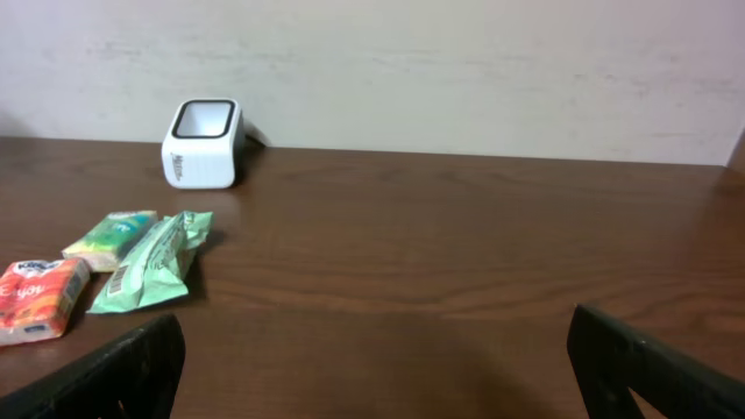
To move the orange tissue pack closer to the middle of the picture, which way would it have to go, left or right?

right

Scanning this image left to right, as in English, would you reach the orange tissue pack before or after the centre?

before

